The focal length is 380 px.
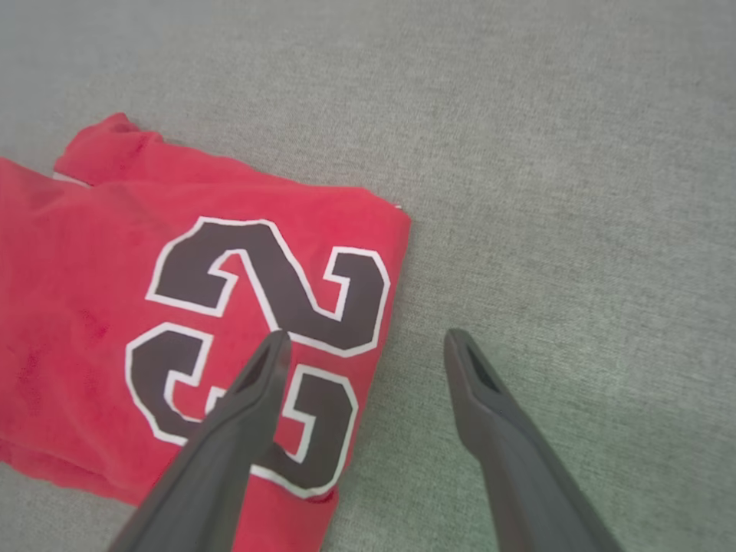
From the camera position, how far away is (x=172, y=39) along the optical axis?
24.9 cm

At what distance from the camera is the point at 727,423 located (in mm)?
125

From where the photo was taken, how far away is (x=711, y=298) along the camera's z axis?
0.14m

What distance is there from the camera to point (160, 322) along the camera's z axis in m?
0.12

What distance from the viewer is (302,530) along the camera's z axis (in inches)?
4.60

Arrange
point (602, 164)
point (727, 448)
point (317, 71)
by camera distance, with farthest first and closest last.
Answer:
1. point (317, 71)
2. point (602, 164)
3. point (727, 448)

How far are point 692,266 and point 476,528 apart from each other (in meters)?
0.12

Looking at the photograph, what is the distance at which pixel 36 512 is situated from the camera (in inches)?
6.88

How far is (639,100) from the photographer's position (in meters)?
0.17

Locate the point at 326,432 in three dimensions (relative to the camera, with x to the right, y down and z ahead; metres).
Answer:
(-0.013, 0.049, 0.119)

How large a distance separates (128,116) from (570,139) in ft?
0.81

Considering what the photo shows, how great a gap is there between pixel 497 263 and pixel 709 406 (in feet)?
0.28

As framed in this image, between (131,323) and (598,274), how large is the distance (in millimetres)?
171

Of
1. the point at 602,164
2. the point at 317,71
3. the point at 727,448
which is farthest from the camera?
the point at 317,71

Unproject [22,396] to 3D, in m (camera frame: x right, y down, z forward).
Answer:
(-0.125, 0.044, 0.130)

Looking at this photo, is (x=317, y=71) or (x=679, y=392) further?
(x=317, y=71)

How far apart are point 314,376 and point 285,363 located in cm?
2.5

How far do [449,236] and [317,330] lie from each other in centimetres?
7.3

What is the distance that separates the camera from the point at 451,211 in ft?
0.54

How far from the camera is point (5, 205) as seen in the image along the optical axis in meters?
0.14

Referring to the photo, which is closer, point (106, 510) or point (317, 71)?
point (106, 510)

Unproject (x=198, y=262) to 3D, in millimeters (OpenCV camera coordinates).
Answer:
(-59, -5, 131)
